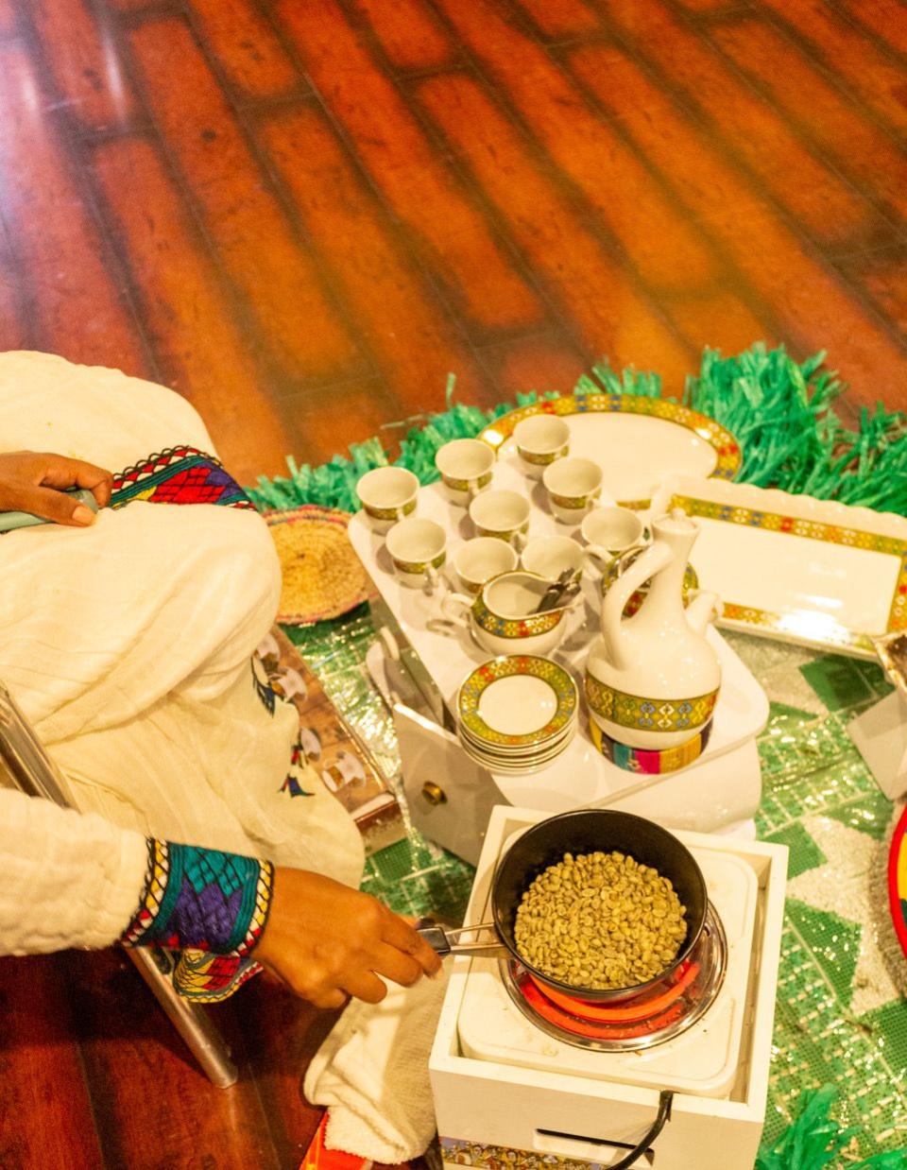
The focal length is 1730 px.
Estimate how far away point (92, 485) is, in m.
1.24
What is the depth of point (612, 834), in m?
1.21
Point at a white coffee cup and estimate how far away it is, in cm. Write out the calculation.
Pixel: (417, 552)
Edges: (413, 516), (422, 589)
Size in pixels = √((422 - 413)² + (589 - 516)²) = 74 px
True size ≈ 6.2 cm
Distance = focal length · true size / size in pixels = 1730 · 6.2 / 74 = 144.9 cm
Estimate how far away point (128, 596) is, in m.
1.16
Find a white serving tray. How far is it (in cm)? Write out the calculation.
Pixel: (465, 655)
Edges: (352, 525), (696, 765)
Size in pixels = √((696 - 352)² + (765 - 525)²) = 419 px
True size ≈ 33.9 cm
Distance = focal length · true size / size in pixels = 1730 · 33.9 / 419 = 140.0 cm
